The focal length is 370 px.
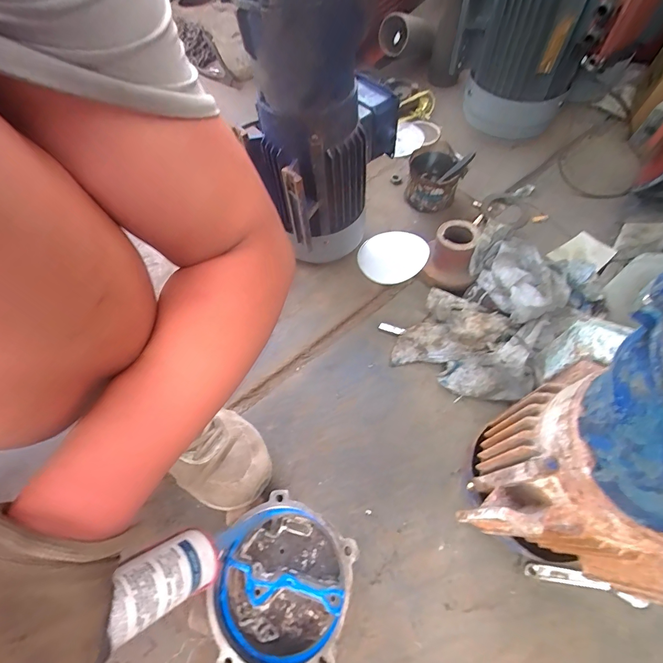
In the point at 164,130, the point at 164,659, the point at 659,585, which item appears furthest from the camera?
the point at 164,659

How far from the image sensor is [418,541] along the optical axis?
0.495 m

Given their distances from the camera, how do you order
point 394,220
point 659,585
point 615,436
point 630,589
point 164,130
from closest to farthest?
1. point 164,130
2. point 615,436
3. point 659,585
4. point 630,589
5. point 394,220

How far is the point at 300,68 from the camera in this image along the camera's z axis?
43.8cm

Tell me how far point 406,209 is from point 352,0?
0.413m

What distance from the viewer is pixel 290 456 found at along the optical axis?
21.51 inches

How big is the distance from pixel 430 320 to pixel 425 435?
0.628ft

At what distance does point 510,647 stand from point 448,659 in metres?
0.075

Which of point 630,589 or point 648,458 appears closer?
point 648,458

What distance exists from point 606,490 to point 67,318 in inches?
13.57

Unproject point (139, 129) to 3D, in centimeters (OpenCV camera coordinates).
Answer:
(-9.9, -10.4, 19.1)

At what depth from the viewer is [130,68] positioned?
0.571ft

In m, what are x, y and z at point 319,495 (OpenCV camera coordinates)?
(-0.017, 0.233, 0.527)

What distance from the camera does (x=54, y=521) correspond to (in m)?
0.210

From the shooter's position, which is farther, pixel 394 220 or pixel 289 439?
pixel 394 220

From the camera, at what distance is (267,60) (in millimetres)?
428

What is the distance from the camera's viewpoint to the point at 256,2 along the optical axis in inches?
14.61

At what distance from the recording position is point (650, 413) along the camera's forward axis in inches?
8.16

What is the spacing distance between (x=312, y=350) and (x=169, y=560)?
374 mm

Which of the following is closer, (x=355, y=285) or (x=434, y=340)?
(x=434, y=340)

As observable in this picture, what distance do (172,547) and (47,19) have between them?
34.4cm

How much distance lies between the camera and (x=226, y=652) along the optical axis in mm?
388

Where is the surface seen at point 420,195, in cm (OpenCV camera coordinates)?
(17.6, -26.6, 72.9)
